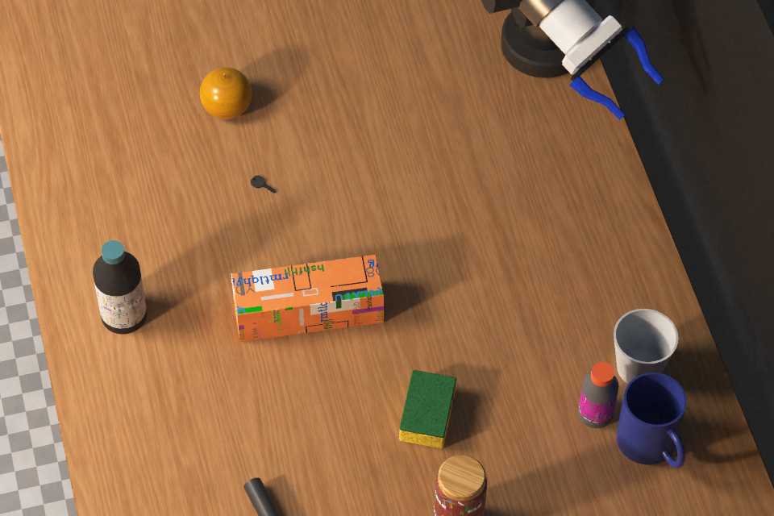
Looking at the picture, what's the actual width of the box @ (308, 297) (meters)? ~0.10 meters
narrower than 0.05 meters, the cup @ (643, 343)? nope
Taking depth into account, what's the distance between the jar @ (460, 488) and the bottle @ (119, 289) (meters)? ~0.54 meters
What would you say the width of the bottle @ (119, 289) is (meters)? ~0.06 meters
